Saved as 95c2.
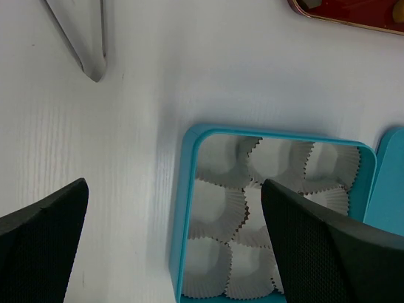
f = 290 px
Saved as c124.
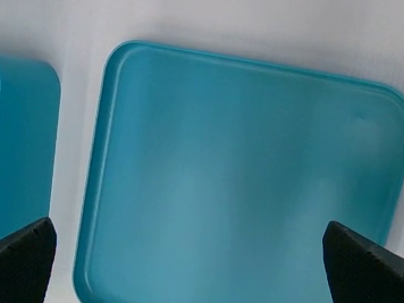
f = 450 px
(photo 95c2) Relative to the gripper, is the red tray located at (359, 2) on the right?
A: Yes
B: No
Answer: A: Yes
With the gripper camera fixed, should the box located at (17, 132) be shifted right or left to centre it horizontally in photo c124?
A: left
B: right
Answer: B: right
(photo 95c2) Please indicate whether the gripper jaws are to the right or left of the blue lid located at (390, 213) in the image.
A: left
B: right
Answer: A: left
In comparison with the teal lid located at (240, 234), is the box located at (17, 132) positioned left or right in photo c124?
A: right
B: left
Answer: B: left
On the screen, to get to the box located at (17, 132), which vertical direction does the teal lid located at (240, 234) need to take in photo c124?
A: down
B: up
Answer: B: up
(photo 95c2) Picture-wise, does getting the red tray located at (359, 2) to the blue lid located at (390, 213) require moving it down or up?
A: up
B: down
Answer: B: down
